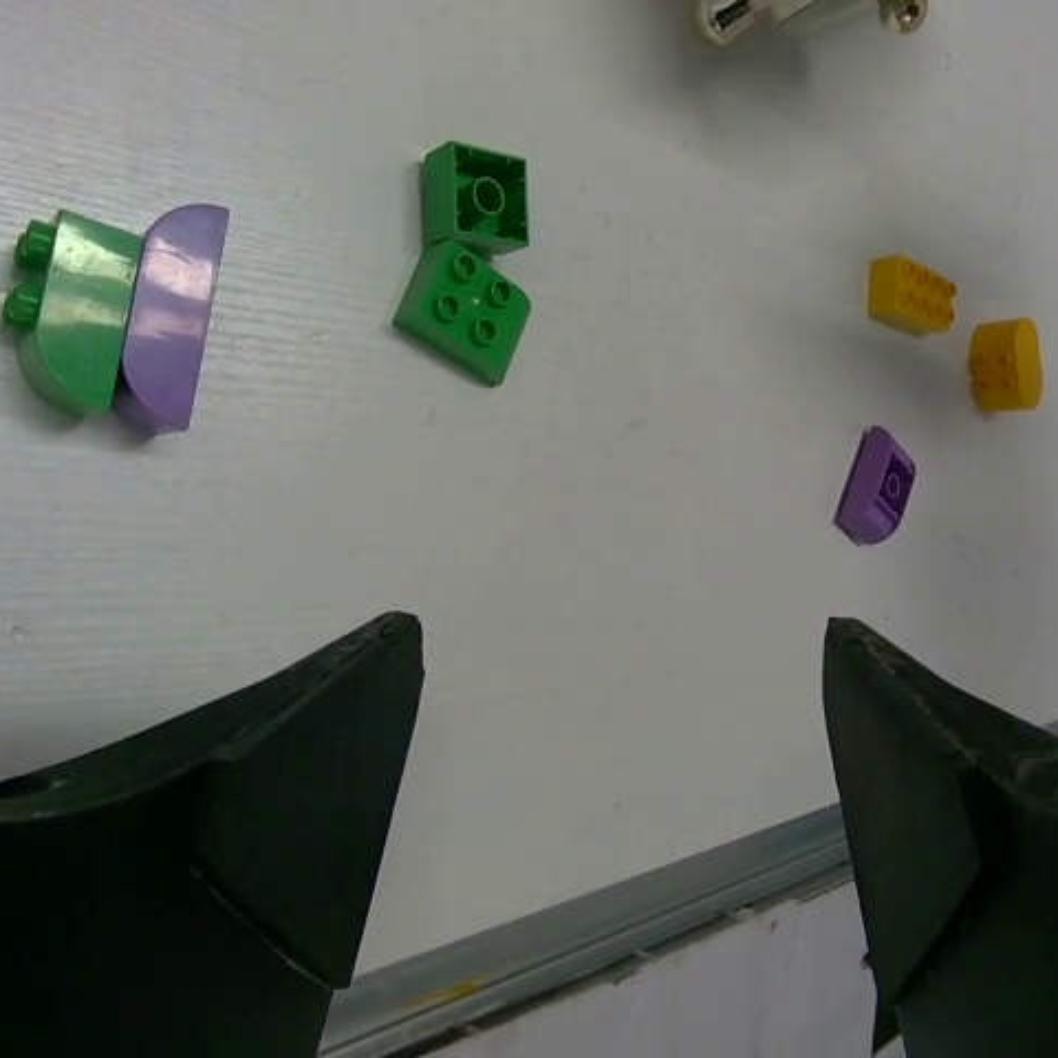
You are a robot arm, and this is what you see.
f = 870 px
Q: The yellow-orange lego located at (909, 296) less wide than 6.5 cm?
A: yes
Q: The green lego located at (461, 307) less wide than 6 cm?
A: yes
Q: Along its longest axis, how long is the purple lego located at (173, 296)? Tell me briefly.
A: A ruler laid along the purple lego located at (173, 296) would read about 6.2 cm.
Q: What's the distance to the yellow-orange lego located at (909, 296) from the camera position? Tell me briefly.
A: The estimated depth of the yellow-orange lego located at (909, 296) from the camera is 50.4 cm.
